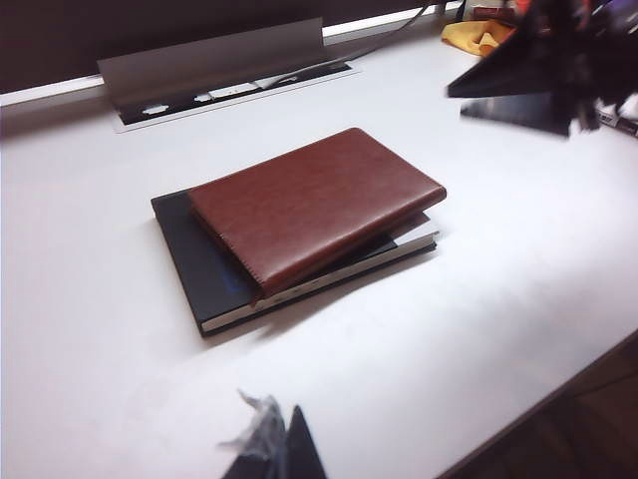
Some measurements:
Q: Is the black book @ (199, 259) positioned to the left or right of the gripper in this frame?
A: Left
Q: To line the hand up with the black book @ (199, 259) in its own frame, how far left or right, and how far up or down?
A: 10.9 centimeters to the left, then 13.5 centimeters down
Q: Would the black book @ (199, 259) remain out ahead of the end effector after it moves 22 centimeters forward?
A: Yes
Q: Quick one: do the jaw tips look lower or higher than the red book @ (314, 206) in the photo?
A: Lower
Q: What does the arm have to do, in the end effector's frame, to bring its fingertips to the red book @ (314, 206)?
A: 0.6 centimeters to the left, then 10.2 centimeters down, then 33.1 centimeters forward
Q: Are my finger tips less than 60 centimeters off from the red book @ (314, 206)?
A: Yes
